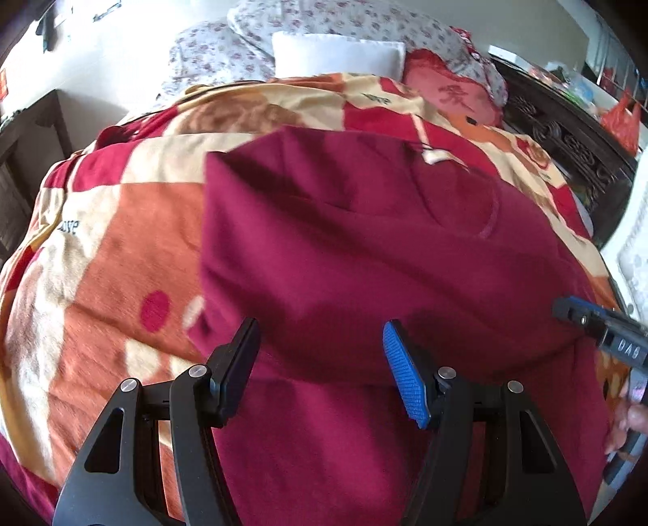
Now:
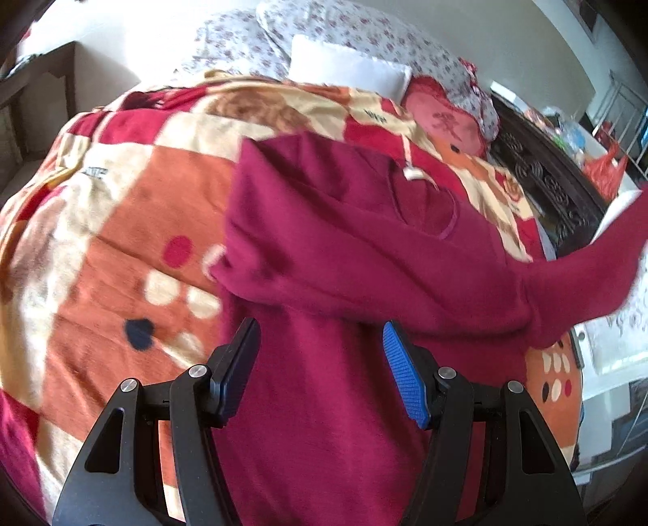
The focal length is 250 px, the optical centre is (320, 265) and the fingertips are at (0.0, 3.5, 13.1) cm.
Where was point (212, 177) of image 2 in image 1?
[186, 209]
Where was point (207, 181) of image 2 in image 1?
[181, 216]
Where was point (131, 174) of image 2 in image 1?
[101, 223]
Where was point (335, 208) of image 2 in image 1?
[342, 223]
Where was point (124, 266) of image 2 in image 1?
[102, 337]
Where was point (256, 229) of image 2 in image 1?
[234, 272]
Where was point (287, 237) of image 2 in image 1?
[278, 278]
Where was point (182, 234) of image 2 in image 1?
[158, 288]
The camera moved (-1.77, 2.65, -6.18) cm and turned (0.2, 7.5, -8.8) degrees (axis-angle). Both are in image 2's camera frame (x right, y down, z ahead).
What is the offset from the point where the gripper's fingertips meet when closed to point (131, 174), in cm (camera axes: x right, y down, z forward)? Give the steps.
In image 1: (101, 223)
Lens distortion: too large to triangulate
Depth ≈ 20.9 cm
Right of the camera ≈ -21.5 cm
Down from the camera ≈ -10.2 cm
From the fingertips = (right, down, depth) - fingertips = (-21.5, -10.2, 20.9) - (0.0, 3.5, 13.1) = (-21.5, -13.7, 7.8) cm
Is that point where the fingertips would close? no
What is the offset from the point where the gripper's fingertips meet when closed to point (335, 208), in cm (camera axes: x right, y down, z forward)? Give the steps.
In image 1: (342, 223)
Lens distortion: small
With the camera's turn undone = (342, 223) rotated by (-0.2, -7.5, 8.8) degrees = (315, 225)
Disparity in x = 315 - 335 = -20 px
Pixels from centre = 315 - 320 = -5 px
Depth = (focal length × move right - pixels from centre × move ahead) / disparity = (250 × (-1.77) - (-5) × (-6.18)) / (-20) = (-442.5 - 30.9) / (-20) = -473.4 / (-20) = 23.7 cm
Right of the camera = (x - centre x) × depth / focal length = (335 - 320) × 23.7 / 250 = 1.4 cm
Down from the camera = (y - centre y) × depth / focal length = (208 - 265) × 23.7 / 250 = -5.4 cm
From the fingertips = (right, down, depth) - fingertips = (1.4, -5.4, 23.7) - (0.0, 3.5, 13.1) = (1.4, -8.9, 10.6) cm
Is that point where the fingertips would close? no
